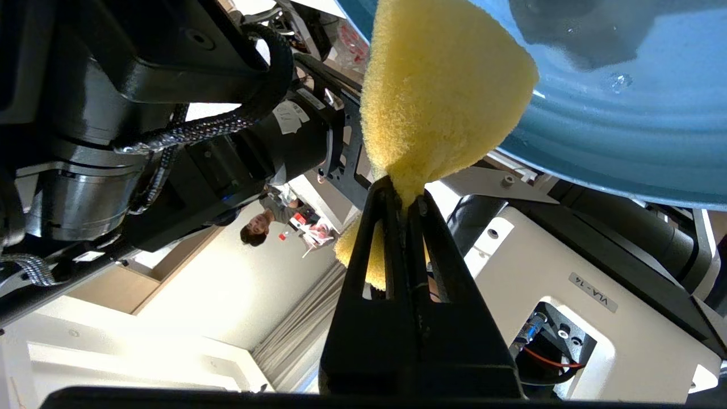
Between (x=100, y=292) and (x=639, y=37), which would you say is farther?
(x=100, y=292)

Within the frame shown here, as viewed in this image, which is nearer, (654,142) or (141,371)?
(654,142)

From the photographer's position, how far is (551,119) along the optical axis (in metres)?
0.162

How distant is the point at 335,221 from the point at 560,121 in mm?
1478

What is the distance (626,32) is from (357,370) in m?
0.138

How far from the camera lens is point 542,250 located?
30.3cm

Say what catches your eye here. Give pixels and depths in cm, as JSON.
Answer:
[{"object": "plate", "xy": [624, 113], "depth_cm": 14.0}, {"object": "squeezed sponge", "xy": [443, 90], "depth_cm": 11.3}]

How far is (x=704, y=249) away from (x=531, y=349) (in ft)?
0.636

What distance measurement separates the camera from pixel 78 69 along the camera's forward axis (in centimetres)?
12.0

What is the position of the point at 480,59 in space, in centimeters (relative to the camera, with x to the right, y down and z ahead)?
(3.6, -4.5, 11.3)

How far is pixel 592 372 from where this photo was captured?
0.270 metres

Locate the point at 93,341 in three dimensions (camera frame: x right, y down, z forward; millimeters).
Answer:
(-2075, 1057, 2751)

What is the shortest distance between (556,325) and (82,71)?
41.1cm

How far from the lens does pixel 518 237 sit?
0.308 m

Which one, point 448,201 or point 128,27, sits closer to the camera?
point 128,27

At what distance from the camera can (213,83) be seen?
0.124 meters

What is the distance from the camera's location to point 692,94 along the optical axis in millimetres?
120

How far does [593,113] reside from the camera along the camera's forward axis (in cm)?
14.9
